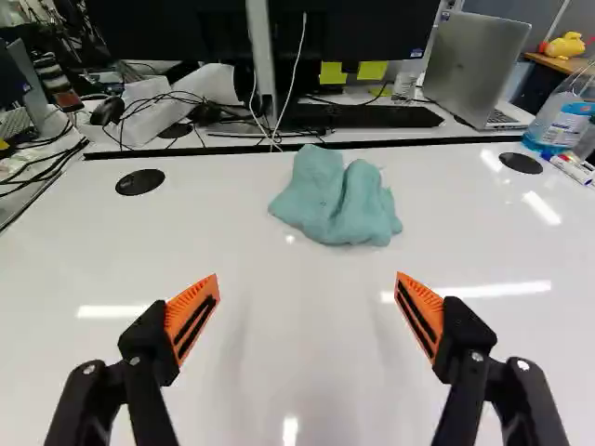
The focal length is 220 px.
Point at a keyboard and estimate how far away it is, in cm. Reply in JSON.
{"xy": [302, 116], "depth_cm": 57.0}
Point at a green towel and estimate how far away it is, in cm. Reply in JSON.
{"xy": [337, 204], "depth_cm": 36.2}
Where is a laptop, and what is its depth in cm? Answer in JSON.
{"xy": [476, 50], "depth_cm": 54.9}
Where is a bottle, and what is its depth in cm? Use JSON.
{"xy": [556, 120], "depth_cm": 47.8}
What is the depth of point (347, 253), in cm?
32.6
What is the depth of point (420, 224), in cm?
36.9
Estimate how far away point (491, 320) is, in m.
0.262
